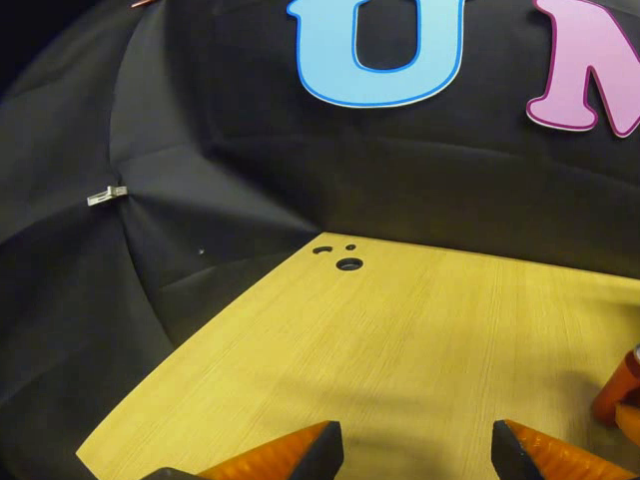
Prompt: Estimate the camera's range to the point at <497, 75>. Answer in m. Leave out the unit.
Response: 0.401

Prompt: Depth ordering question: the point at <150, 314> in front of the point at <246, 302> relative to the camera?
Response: Nope.

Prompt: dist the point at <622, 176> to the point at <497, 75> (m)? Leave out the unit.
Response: 0.293

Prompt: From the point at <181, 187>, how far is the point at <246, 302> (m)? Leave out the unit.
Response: 0.367

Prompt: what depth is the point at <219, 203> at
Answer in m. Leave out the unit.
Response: 0.743

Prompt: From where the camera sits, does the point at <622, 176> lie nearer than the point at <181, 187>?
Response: Yep.

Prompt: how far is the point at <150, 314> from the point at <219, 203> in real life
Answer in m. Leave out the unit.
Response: 0.357

